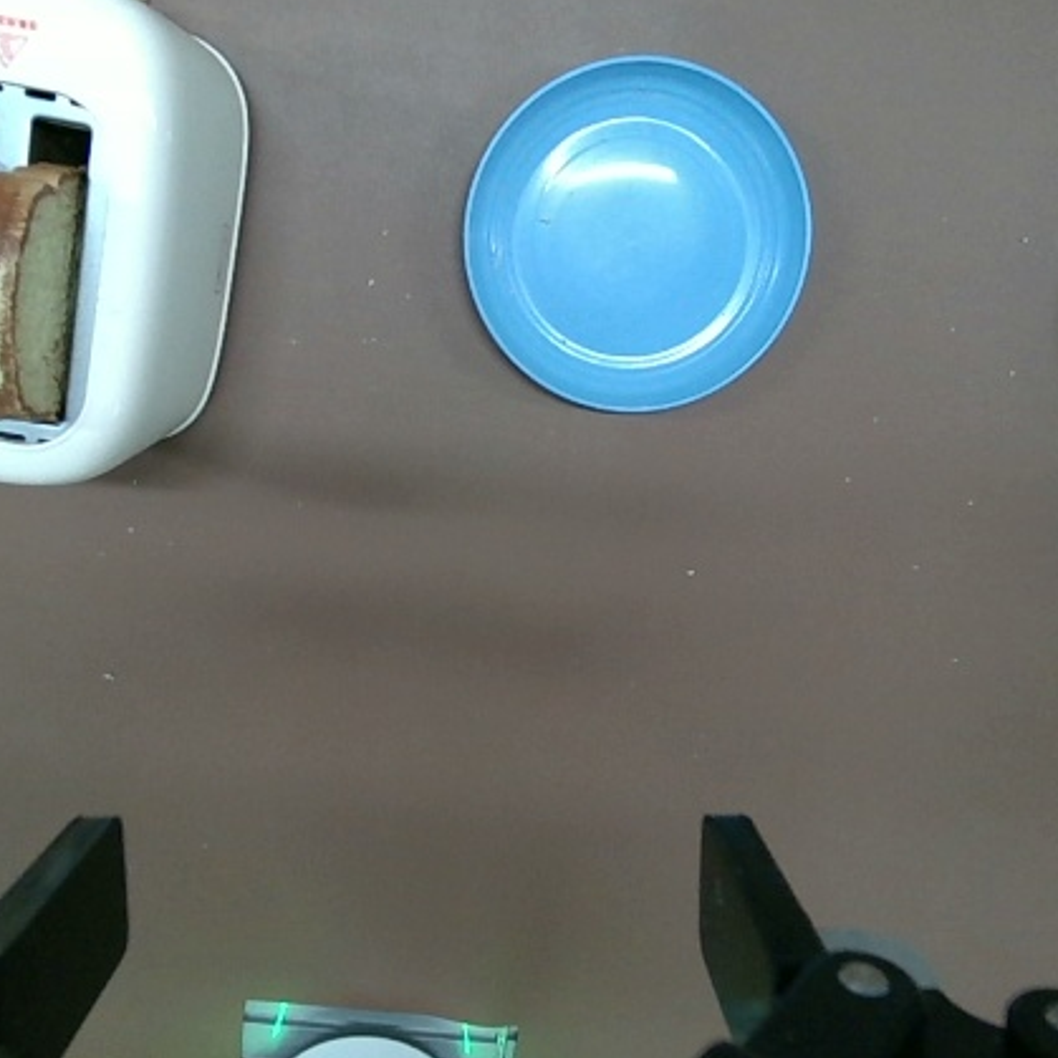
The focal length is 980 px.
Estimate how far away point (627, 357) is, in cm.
58.6
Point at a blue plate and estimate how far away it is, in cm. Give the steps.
Position in the image: (640, 208)
Edges: (637, 59), (637, 410)
Apparent size = 410 − 59 = 351 px
True size ≈ 19.7 cm
Depth = focal length × true size / apparent size = 980 × 19.7 / 351 = 55.0 cm
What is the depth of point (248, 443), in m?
0.598
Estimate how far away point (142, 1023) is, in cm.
69.0
